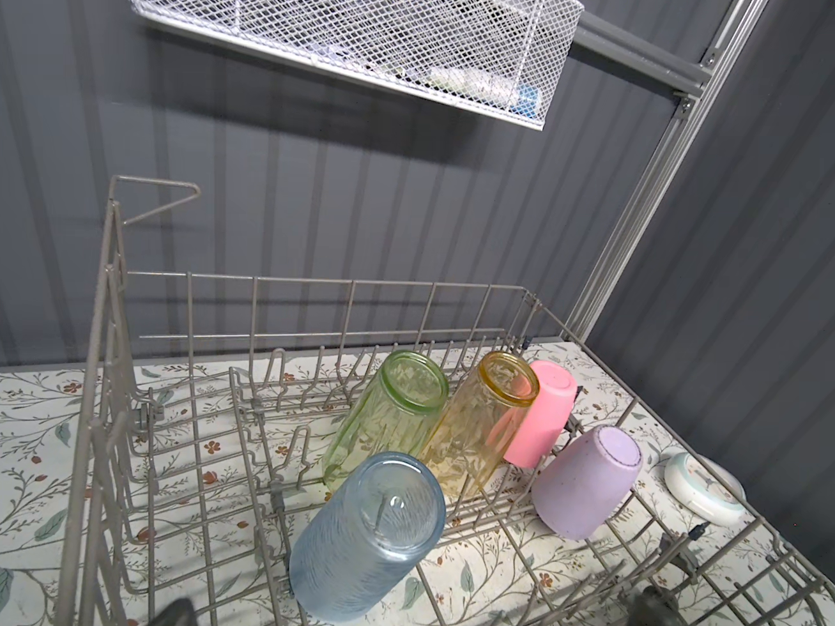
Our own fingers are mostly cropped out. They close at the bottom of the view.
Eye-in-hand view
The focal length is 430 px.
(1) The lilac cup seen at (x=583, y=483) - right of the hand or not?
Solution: Yes
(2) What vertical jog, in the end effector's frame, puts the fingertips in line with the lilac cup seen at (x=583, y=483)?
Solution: 18.7cm down
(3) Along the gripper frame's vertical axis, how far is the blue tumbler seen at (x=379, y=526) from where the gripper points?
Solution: 9.9cm down
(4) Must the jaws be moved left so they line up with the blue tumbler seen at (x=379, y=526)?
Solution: Yes
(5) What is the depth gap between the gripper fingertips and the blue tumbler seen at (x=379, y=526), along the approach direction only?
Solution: About 12.8cm
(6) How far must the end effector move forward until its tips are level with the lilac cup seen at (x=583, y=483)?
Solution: About 26.8cm
